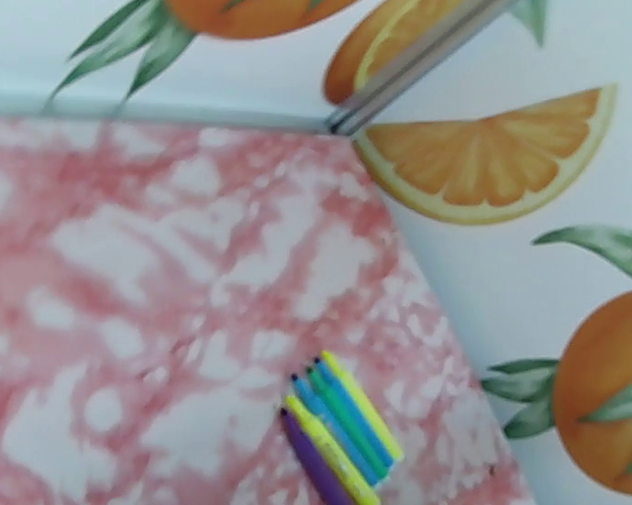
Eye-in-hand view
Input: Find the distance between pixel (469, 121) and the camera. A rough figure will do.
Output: 0.74 m.
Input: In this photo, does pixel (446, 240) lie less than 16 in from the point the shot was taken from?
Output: No.
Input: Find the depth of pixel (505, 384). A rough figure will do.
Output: 0.75 m.
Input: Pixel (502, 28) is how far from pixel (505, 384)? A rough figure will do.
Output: 0.44 m.
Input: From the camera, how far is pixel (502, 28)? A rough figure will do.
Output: 0.70 m.
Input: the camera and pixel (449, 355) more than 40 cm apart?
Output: Yes.
